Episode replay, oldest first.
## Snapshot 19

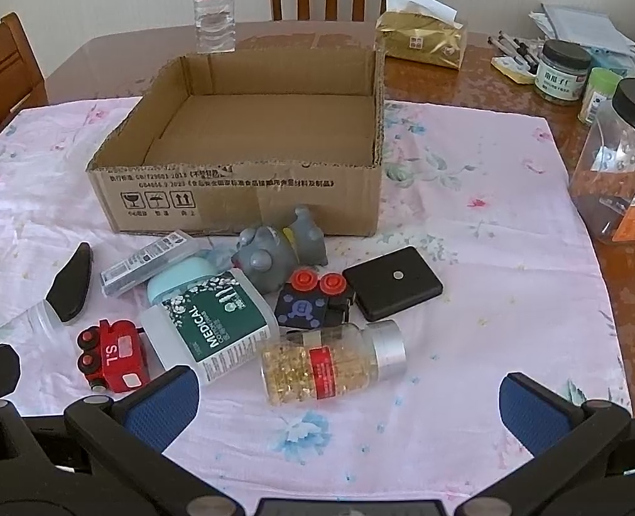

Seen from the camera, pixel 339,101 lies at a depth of 54.6 cm.
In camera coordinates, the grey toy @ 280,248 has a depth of 35.2 cm.
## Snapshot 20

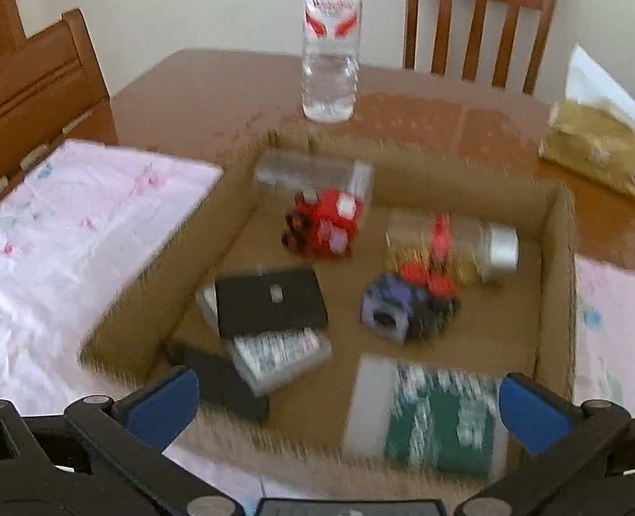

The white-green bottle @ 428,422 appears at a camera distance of 21.9 cm.
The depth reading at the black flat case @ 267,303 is 29.2 cm.
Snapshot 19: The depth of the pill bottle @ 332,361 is 28.2 cm.
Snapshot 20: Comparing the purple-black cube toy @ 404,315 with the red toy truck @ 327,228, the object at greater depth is the red toy truck.
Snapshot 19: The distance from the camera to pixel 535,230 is 40.6 cm.
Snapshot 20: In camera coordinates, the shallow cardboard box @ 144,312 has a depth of 27.8 cm.
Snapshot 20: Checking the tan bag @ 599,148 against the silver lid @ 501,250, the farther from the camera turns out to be the tan bag.
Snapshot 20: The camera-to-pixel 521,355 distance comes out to 28.6 cm.
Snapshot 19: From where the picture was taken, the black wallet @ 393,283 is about 36.1 cm away.
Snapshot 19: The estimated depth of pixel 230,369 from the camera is 31.0 cm.
